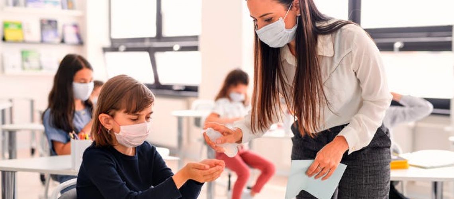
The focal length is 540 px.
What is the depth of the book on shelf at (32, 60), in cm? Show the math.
Endpoints: (21, 60), (40, 60)
Real span ≈ 23.5 cm
Apparent span = 40 − 21 = 19 px
Depth = focal length × real span / apparent span = 540 × 23.5 / 19 = 667.9 cm
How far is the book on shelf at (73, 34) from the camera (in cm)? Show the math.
Endpoints: (72, 23), (72, 44)
Real span ≈ 27.0 cm
Apparent span = 44 − 23 = 21 px
Depth = focal length × real span / apparent span = 540 × 27.0 / 21 = 694.3 cm
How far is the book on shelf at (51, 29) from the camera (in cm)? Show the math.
Endpoints: (50, 19), (50, 43)
Real span ≈ 29.9 cm
Apparent span = 43 − 19 = 24 px
Depth = focal length × real span / apparent span = 540 × 29.9 / 24 = 672.8 cm
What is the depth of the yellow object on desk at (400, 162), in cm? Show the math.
Endpoints: (390, 164), (408, 164)
Real span ≈ 7.6 cm
Apparent span = 408 − 390 = 18 px
Depth = focal length × real span / apparent span = 540 × 7.6 / 18 = 228.0 cm
